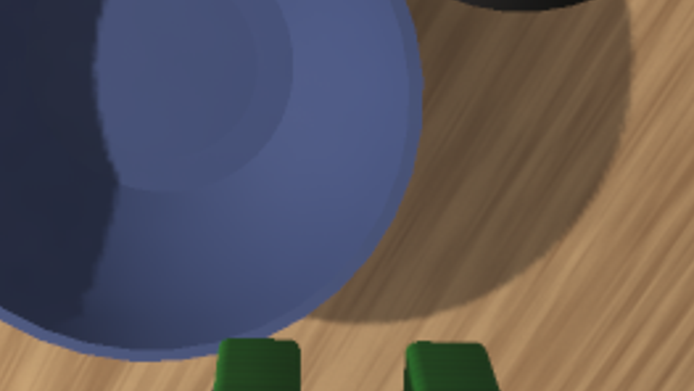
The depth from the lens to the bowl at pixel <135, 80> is 0.297 m.
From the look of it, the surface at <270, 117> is 0.301 m from the camera.
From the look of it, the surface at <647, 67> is 0.303 m from the camera.
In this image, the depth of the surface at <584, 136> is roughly 0.308 m.
